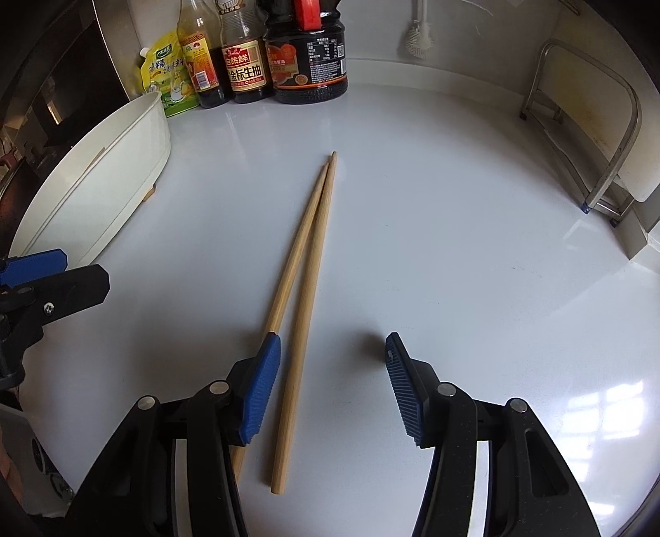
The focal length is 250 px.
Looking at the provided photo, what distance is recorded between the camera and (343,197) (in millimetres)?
175

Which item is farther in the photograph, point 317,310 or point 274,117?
point 274,117

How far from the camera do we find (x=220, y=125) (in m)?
0.257

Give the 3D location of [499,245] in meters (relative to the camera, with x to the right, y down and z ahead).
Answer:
(0.119, -0.026, 0.149)

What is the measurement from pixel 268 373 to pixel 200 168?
21.6cm

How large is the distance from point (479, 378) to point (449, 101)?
1.143ft

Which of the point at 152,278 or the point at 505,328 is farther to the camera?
the point at 152,278

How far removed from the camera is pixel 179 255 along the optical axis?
0.531 ft

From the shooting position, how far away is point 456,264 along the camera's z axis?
144 millimetres

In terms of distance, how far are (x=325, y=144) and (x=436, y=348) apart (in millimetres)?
194

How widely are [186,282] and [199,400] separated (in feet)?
0.350

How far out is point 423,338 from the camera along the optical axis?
126mm

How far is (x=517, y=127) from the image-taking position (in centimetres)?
23.8

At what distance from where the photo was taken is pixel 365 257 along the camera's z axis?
15.0cm

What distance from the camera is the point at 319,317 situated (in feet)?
0.442

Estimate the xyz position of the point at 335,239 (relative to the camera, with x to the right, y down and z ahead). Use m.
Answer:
(0.002, -0.026, 0.158)

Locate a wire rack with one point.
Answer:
(624, 150)

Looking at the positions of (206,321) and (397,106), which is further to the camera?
(397,106)

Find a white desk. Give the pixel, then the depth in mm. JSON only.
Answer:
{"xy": [433, 215], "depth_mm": 163}
